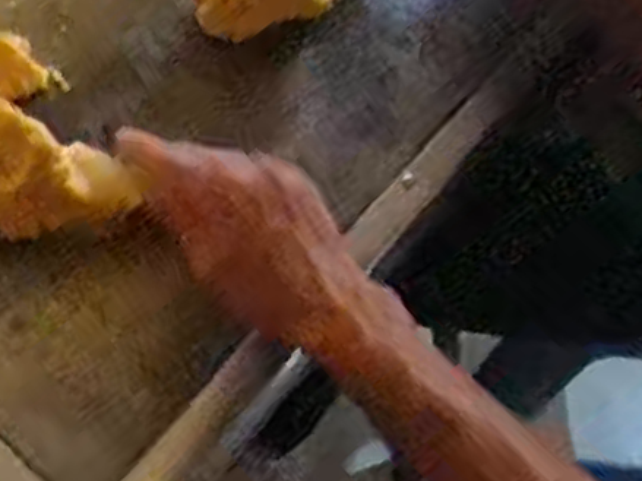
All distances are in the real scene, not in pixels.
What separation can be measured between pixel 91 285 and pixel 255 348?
0.312ft

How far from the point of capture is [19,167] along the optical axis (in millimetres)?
482

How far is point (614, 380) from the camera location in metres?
1.274

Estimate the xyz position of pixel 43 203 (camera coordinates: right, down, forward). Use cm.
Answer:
(-15.3, -1.9, 48.8)

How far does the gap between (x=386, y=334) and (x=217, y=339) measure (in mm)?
87

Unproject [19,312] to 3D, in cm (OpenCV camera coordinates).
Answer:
(-16.4, 4.0, 48.2)

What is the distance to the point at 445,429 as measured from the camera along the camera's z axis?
0.472 meters

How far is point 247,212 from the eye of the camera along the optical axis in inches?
18.46

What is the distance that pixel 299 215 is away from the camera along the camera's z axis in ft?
1.539

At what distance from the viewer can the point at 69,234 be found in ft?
1.618

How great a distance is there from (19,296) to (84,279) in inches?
1.45

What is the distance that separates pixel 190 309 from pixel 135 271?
0.040 m

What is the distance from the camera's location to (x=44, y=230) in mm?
490

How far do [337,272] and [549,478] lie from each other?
13.5 centimetres

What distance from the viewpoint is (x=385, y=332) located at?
1.537ft

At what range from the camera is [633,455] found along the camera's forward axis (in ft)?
4.335

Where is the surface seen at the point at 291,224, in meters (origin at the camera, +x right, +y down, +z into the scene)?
(-0.016, -0.008, 0.467)

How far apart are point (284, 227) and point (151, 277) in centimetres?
8.6
